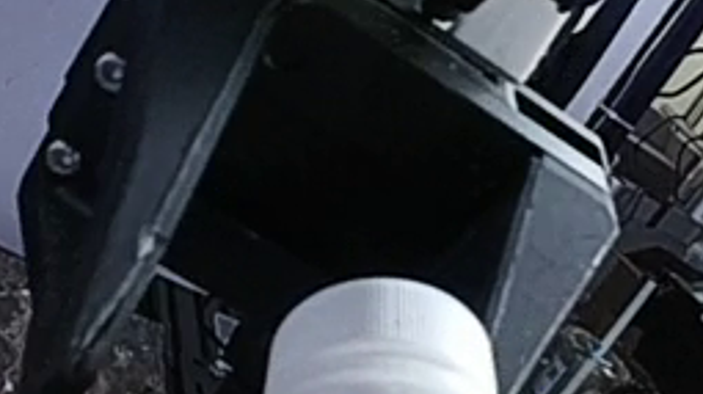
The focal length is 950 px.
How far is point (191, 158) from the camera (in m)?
0.129
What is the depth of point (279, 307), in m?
0.184
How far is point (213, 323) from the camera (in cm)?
84.2
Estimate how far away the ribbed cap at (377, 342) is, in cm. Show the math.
Physical size ≈ 2.5 cm
Edge pixels: (272, 350), (487, 334)
Size in pixels = √((487 - 272)² + (350 - 334)²) = 216 px
Distance from the camera = focal length × physical size / size in pixels = 950 × 2.5 / 216 = 11.0 cm
